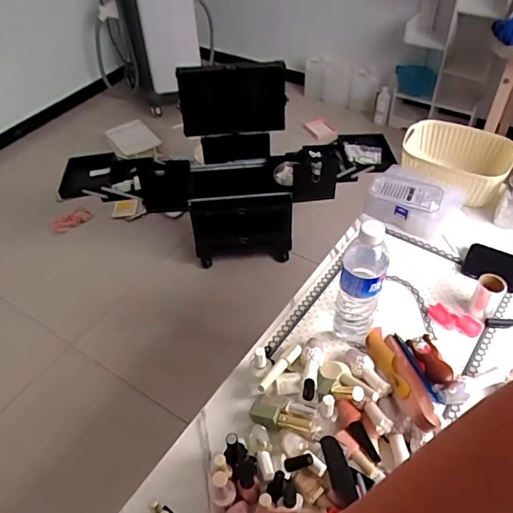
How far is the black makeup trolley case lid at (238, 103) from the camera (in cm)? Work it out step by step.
Edge pixels: (180, 102), (285, 95)
True size: about 37.3 cm
Size in pixels = sqrt((285 - 180)^2 + (102 - 95)^2) = 105 px
Focal length: about 480 px
Distance from the camera = focal length * true size / size in pixels = 480 * 37.3 / 105 = 170.5 cm
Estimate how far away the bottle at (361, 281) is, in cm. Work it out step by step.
Edge pixels: (376, 220), (344, 339)
True size: about 18.0 cm
Size in pixels = sqrt((376 - 344)^2 + (339 - 220)^2) = 123 px
Distance from the camera = focal length * true size / size in pixels = 480 * 18.0 / 123 = 70.2 cm
